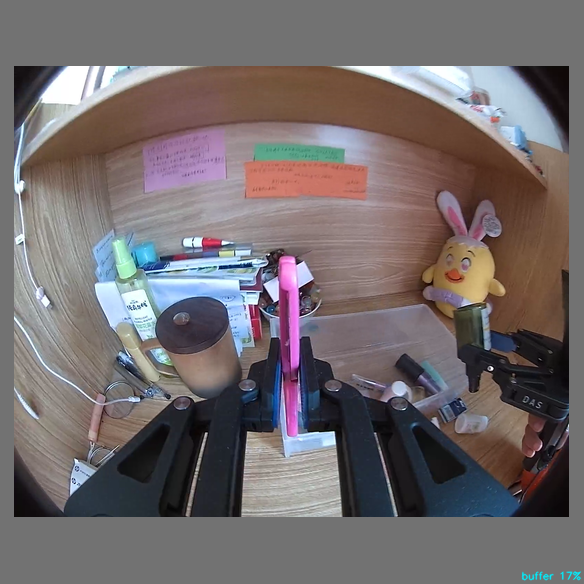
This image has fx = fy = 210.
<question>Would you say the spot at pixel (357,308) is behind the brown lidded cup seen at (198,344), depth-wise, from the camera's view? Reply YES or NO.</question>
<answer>YES</answer>
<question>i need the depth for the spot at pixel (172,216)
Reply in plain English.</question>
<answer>Estimated at 30.7 cm.</answer>
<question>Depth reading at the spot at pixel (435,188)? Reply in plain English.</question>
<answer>It's roughly 34.0 cm from the lens.</answer>
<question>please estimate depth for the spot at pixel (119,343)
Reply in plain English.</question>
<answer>Its depth is about 28.2 cm.</answer>
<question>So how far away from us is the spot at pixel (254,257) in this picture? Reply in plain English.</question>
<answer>The depth is 28.2 cm.</answer>
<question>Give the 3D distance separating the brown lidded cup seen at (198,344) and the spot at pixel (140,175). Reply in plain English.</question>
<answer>Approximately 30.2 cm.</answer>
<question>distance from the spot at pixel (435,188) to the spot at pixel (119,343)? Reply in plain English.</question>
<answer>My estimate is 69.0 cm.</answer>
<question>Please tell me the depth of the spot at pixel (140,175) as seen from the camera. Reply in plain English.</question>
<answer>25.2 cm or so.</answer>
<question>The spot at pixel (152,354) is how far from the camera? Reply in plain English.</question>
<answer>23.4 cm, roughly.</answer>
